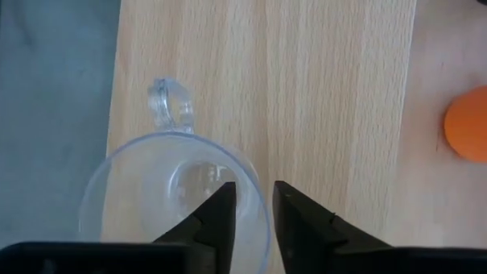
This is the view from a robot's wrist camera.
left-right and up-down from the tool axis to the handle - left by 5.5 centimetres, then up by 3.0 centimetres
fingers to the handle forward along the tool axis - 8.9 centimetres
